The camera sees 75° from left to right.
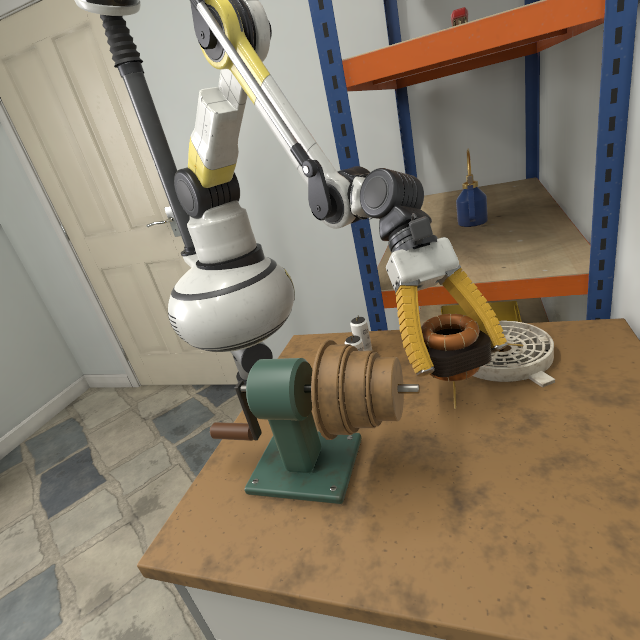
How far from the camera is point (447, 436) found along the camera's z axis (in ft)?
1.76

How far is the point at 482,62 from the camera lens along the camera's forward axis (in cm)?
136.1

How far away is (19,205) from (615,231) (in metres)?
2.75

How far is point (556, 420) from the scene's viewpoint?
521 millimetres

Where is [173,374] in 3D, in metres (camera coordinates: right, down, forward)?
(-0.921, 0.343, 2.613)

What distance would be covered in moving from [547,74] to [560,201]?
0.39 meters

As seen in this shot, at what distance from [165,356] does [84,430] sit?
61.0cm

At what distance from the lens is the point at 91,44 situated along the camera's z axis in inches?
70.17

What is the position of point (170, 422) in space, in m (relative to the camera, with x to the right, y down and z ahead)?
(-0.828, 0.567, 2.301)

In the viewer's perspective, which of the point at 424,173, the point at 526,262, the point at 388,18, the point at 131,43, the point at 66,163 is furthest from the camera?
the point at 66,163

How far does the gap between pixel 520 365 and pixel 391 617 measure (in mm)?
377

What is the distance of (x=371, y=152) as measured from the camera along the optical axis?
5.421 ft

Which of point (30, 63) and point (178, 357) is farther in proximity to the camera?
point (178, 357)

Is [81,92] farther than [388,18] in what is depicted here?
Yes

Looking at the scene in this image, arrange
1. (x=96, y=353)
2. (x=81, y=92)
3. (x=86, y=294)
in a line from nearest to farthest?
1. (x=81, y=92)
2. (x=86, y=294)
3. (x=96, y=353)

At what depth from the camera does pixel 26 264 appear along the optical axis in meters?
2.52

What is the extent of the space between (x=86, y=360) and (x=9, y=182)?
3.800ft

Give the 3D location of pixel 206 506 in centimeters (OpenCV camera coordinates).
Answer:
(-14.3, 23.4, 52.2)

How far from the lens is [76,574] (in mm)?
1547

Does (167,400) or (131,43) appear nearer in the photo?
(131,43)

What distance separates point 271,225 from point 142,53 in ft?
2.85

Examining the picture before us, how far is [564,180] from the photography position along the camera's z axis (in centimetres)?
107.0

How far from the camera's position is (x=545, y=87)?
1.24 meters
